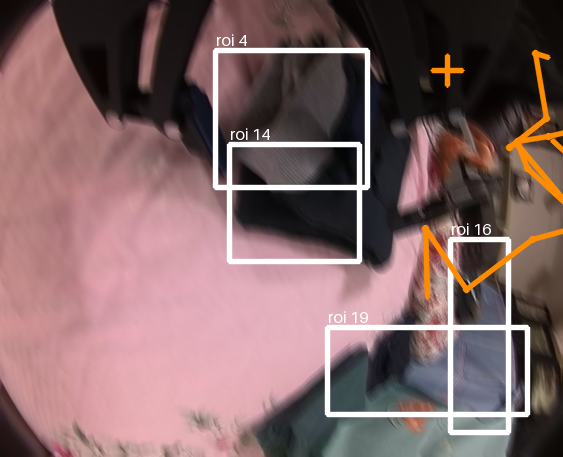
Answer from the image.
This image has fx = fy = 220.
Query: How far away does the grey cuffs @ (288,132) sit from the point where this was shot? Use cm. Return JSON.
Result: {"result_cm": 10.4}
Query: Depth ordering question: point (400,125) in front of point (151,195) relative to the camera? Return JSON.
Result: {"result": true}
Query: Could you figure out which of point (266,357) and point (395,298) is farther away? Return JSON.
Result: {"result": "point (395,298)"}
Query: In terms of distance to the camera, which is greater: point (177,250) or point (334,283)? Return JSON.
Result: {"result": "point (334,283)"}
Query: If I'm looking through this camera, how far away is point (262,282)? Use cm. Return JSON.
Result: {"result_cm": 18.1}
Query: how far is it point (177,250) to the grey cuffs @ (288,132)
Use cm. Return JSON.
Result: {"result_cm": 9.6}
